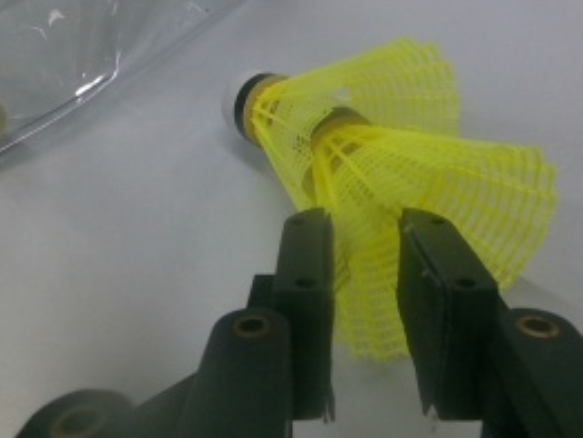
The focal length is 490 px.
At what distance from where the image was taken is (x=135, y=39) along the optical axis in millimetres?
236

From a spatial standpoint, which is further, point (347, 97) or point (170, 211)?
point (170, 211)

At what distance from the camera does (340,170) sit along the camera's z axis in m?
0.109

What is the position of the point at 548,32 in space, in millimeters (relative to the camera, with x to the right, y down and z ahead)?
(106, -77, 193)

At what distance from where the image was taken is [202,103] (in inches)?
8.09

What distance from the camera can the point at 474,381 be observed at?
75mm

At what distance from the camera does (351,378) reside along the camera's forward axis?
13.1cm

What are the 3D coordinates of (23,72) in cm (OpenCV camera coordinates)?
(-12.7, -7.0, 23.7)

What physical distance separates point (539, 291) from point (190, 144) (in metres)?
0.135

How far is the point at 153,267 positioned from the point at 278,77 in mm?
76

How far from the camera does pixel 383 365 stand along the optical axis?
128 millimetres

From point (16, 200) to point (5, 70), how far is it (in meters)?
0.085

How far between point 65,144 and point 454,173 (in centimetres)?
16.2

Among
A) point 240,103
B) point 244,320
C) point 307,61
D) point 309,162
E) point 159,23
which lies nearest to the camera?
point 244,320

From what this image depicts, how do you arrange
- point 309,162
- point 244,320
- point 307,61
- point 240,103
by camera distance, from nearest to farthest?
point 244,320, point 309,162, point 240,103, point 307,61

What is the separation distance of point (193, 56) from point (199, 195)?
79mm

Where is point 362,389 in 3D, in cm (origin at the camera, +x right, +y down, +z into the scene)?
(2.0, 4.7, 13.2)

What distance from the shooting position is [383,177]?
109 millimetres

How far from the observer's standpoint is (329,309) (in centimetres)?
7.7

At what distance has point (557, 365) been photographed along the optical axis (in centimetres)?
6.1

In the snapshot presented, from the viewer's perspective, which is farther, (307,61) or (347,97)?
(307,61)

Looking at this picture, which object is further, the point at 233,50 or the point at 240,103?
the point at 233,50

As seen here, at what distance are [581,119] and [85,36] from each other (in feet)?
0.741
